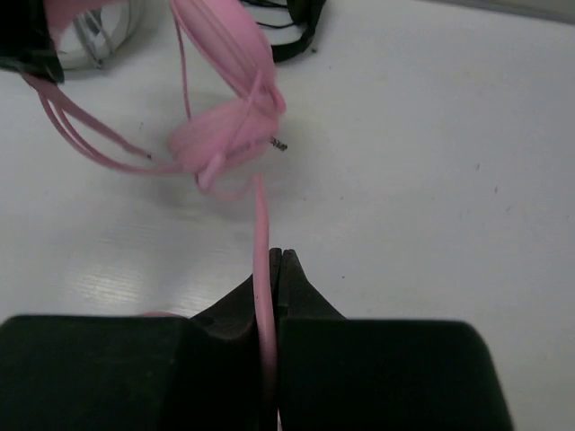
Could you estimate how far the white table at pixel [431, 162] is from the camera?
about 45.3 centimeters
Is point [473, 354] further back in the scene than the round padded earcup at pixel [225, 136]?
no
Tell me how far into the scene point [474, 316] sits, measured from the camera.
about 38.4 centimeters
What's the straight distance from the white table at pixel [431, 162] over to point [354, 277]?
about 18.6 centimeters
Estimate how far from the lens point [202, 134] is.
about 28.3 centimeters
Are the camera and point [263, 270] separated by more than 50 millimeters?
yes
